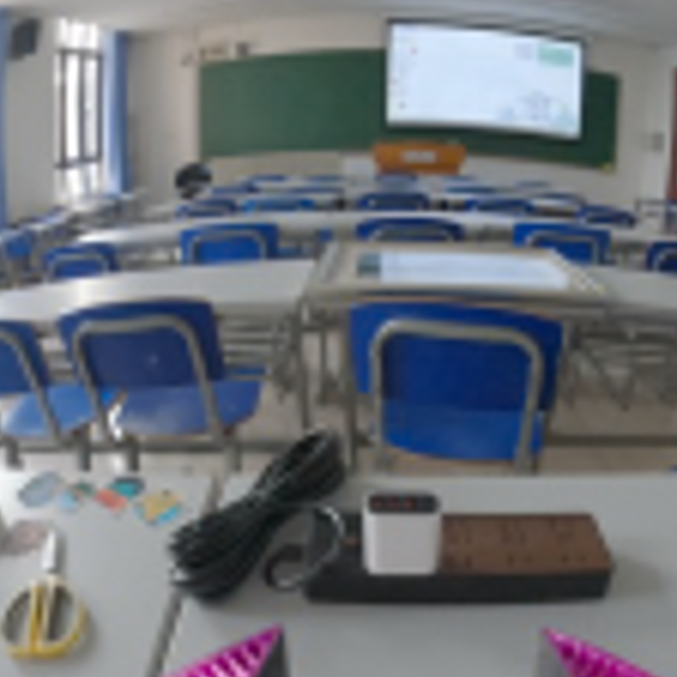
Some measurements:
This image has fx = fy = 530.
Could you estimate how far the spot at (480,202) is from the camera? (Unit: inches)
About 102.7 inches.
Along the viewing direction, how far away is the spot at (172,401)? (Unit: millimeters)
About 1283 millimeters.
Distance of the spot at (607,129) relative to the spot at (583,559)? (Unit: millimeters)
About 7554 millimeters.
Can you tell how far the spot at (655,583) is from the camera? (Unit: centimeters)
About 32.6 centimeters.
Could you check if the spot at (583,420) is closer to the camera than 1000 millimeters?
No.
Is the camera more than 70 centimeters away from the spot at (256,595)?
No.
